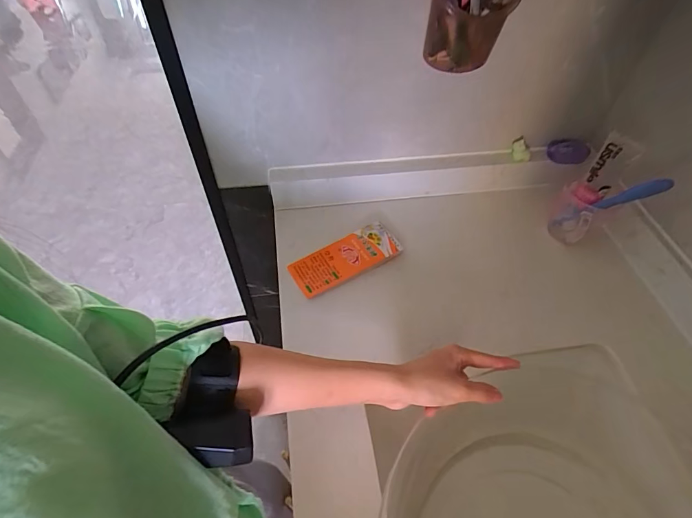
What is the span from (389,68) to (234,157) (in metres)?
0.238

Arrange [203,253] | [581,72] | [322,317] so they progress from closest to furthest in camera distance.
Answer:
[322,317] → [581,72] → [203,253]

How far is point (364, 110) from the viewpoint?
0.521 metres

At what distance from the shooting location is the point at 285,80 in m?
0.466

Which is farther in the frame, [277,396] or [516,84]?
[516,84]

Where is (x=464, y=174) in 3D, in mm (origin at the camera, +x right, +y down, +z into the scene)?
(181, -128, 593)

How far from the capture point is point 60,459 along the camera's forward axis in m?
0.176

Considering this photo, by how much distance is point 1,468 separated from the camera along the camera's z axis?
0.509ft

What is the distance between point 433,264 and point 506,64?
27.0 centimetres

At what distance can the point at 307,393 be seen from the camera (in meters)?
0.329

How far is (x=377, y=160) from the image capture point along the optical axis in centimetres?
58.1

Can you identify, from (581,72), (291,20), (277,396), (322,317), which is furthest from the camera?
(581,72)

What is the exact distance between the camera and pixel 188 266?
158.7 cm

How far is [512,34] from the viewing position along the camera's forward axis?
436 millimetres

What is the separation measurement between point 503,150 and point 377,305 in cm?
32.4

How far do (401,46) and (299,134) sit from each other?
0.551ft

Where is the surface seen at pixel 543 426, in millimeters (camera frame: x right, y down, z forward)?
(230, 196, 454)

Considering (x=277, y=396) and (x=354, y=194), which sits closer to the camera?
(x=277, y=396)

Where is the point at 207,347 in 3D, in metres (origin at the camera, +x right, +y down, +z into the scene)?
(-0.107, 0.068, 0.302)

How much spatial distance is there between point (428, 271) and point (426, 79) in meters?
0.250

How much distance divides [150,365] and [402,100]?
0.431 metres

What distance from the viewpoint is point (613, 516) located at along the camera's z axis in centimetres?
42.2

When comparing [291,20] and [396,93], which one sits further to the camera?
[396,93]
